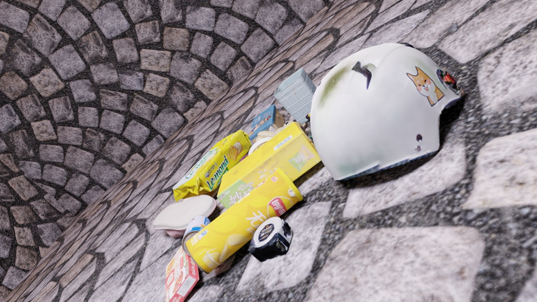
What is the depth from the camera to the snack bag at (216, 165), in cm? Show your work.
Opposite edges: (175, 200), (245, 132)
Actual span parallel to the image plane ≈ 27.4 cm
Apparent span = √((245 − 175)² + (200 − 132)²) = 98 px
Focal length ≈ 380 px
Depth = focal length × actual span / apparent span = 380 × 27.4 / 98 = 106.2 cm
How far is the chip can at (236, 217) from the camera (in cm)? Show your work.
Opposite edges: (192, 259), (293, 183)
Actual span parallel to the image plane ≈ 22.4 cm
Apparent span = √((293 − 192)² + (259 − 183)²) = 126 px
Depth = focal length × actual span / apparent span = 380 × 22.4 / 126 = 67.6 cm
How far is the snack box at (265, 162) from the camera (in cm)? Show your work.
Opposite edges: (222, 204), (309, 138)
Actual span parallel to the image plane ≈ 22.7 cm
Apparent span = √((309 − 222)² + (204 − 138)²) = 109 px
Depth = focal length × actual span / apparent span = 380 × 22.7 / 109 = 79.1 cm
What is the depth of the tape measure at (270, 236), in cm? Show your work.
Opposite edges: (285, 221), (257, 259)
Actual span parallel to the image plane ≈ 7.7 cm
Apparent span = √((285 − 257)² + (259 − 221)²) = 47 px
Depth = focal length × actual span / apparent span = 380 × 7.7 / 47 = 62.3 cm
